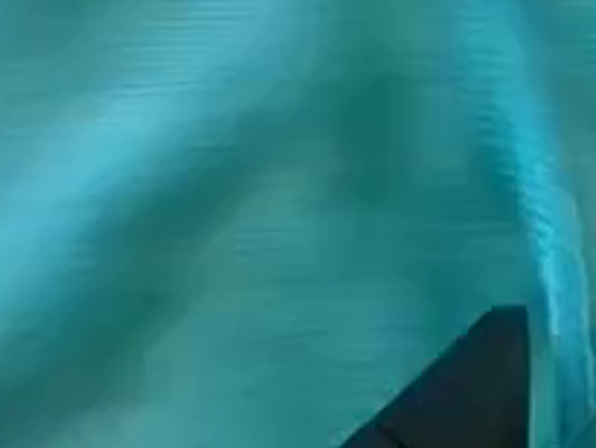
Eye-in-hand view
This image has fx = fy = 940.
how far away is the spot at (149, 94) from the camera in this shot
Round it. Reply in plain English. Approximately 0.15 m.
Let me know the depth of the spot at (149, 309). Round it. Reply in plain English. It's roughly 0.15 m from the lens.
Please estimate how far the spot at (149, 94) lies from the spot at (478, 240). Round it. Reply in plain English. Approximately 0.05 m.
I'd like the distance from the camera to the spot at (4, 109). Round it. Reply in plain English. Roughly 0.15 m from the viewpoint.
For this image, is the spot at (178, 155) less than 0.064 m away from the camera? no
The spot at (149, 309) and the spot at (303, 36): distance? Round it. Reply in plain English. Estimated: 0.05 m.
